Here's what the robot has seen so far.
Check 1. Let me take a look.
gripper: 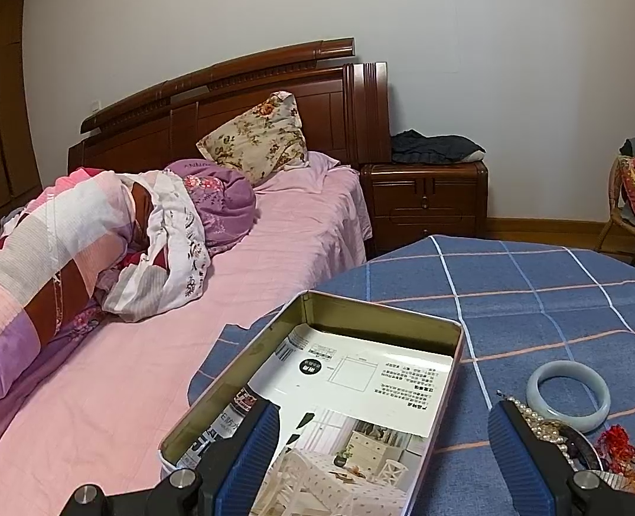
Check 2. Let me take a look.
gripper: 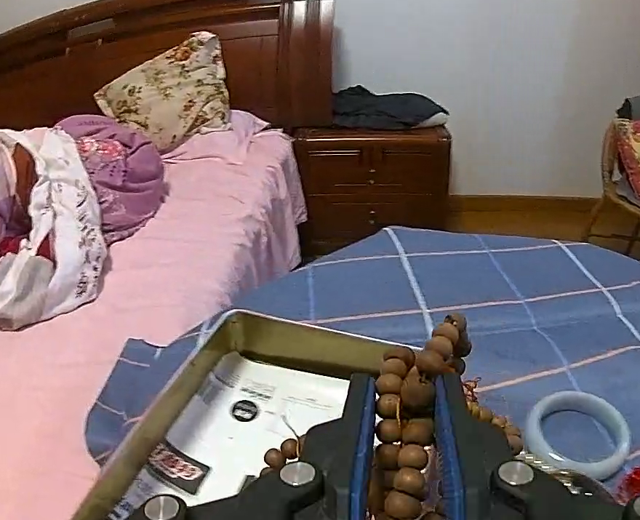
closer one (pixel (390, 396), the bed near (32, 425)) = pixel (390, 396)
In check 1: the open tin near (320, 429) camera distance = 24.1 cm
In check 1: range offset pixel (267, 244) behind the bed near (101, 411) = 48.6 cm
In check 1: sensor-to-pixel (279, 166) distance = 143.1 cm
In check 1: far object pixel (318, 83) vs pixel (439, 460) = pixel (318, 83)
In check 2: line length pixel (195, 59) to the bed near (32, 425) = 128.8 cm
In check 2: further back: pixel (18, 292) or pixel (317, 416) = pixel (18, 292)
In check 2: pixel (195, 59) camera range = 139.1 cm
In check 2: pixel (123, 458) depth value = 19.7 cm
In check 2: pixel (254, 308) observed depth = 38.1 cm
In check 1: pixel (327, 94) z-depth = 152.9 cm
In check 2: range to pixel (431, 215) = 155.1 cm
